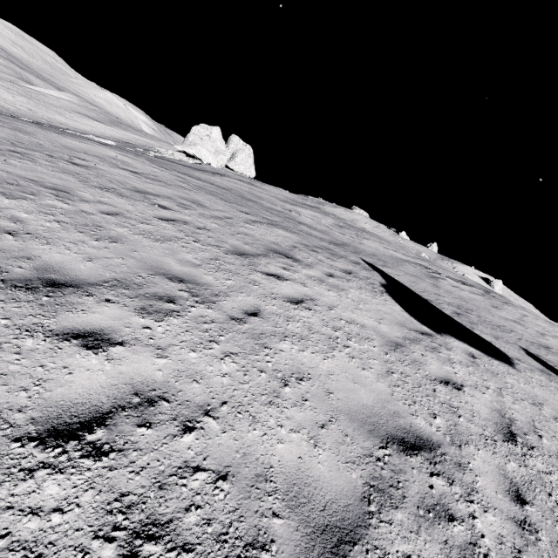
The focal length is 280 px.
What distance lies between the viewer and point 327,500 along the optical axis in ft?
8.10

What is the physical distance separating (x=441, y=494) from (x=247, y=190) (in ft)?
62.1

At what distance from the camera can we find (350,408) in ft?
11.8

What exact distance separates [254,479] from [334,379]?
1908 millimetres

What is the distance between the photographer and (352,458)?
9.68 ft

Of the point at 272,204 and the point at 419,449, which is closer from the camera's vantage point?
the point at 419,449

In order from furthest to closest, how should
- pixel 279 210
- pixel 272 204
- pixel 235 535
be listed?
pixel 272 204
pixel 279 210
pixel 235 535

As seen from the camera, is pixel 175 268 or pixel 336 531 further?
pixel 175 268

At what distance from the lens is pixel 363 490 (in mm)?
2674

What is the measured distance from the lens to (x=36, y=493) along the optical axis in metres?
1.81

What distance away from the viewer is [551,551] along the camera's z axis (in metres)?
2.85

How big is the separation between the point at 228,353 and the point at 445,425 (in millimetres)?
3292

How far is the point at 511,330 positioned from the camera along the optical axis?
455 inches

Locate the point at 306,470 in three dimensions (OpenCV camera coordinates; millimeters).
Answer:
(260, 1810, 2639)

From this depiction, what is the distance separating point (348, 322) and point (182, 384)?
3.88m

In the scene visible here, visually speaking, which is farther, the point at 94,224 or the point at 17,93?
the point at 17,93

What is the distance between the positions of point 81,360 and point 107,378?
35cm

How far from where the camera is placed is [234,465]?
2.44 metres

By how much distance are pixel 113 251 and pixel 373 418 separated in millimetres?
4826

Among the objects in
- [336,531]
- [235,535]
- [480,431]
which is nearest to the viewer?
[235,535]

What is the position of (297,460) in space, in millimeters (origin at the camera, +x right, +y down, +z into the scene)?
(181, 1754, 2691)

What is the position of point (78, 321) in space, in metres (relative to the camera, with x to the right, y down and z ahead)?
(-2.30, 0.48, 3.19)

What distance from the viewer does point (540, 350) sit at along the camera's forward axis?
33.9ft
